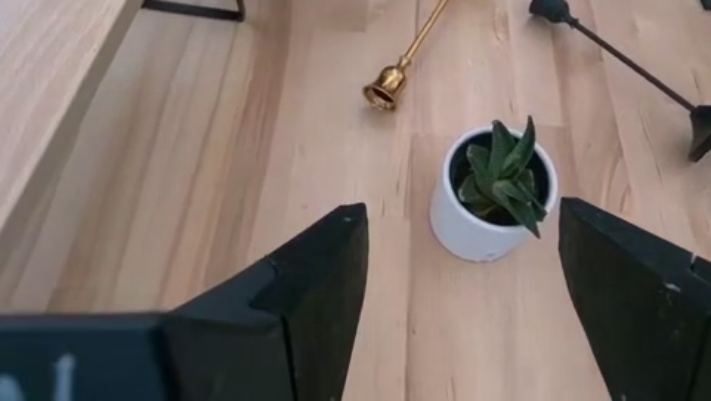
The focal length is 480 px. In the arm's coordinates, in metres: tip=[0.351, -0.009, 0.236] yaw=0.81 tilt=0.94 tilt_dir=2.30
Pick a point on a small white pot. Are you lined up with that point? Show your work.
Small white pot: pixel (481, 240)
Going straight down, the gripper lands at: (399, 373)
Error right in the image ~ 0.048 m
Error up in the image ~ 0.073 m
Image right, in the arm's axes = (cos(yaw), sin(yaw)) = (cos(0.81), sin(0.81)) = (0.689, 0.724)
Image up, in the arm's axes = (-sin(yaw), cos(yaw)) = (-0.724, 0.689)
Move = error right * image right + error up * image up = 0.048 * (0.689, 0.724) + 0.073 * (-0.724, 0.689) = (-0.020, 0.085) m
Target = tip + move = (0.351, -0.009) + (-0.020, 0.085) = (0.331, 0.076) m
Distance to move = sqrt((-0.020)**2 + 0.085**2) = 0.087 m
Lined up (within 0.02 m)? 0.087 >= 0.02, so no
